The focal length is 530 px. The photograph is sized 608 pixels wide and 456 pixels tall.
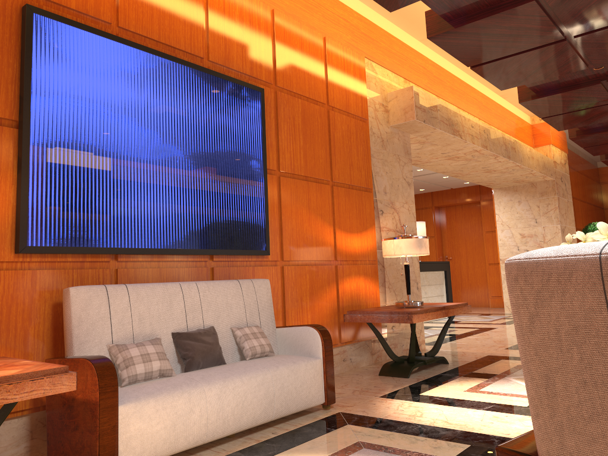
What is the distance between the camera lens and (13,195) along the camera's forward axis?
2938mm

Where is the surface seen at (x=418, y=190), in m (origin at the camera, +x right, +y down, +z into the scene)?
(2.80, -0.41, 12.83)

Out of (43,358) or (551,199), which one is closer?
(43,358)

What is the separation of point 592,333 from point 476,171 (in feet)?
30.2

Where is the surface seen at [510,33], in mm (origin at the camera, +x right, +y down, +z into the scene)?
(2089, -1750, 5311)

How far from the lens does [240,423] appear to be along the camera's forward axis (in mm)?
3040

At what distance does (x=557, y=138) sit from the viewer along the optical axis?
37.7 ft

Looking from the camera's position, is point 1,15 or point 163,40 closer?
point 1,15

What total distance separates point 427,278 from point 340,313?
18.0ft

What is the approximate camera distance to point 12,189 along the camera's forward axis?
2.94 metres

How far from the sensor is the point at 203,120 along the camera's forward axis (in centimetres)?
402

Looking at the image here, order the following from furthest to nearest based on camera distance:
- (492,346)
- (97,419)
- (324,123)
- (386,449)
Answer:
(492,346), (324,123), (386,449), (97,419)

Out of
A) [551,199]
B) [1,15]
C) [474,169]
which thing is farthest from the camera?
[551,199]

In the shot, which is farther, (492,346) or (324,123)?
(492,346)

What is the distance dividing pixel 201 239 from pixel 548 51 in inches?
174

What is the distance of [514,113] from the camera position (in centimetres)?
1054

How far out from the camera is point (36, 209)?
297cm

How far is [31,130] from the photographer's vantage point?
301 cm

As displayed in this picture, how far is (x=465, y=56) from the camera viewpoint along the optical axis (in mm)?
5816

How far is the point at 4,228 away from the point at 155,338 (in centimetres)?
104

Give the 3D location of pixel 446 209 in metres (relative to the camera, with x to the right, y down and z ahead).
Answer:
(3.85, 0.06, 14.25)

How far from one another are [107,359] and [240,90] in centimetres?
253

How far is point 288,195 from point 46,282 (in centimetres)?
227
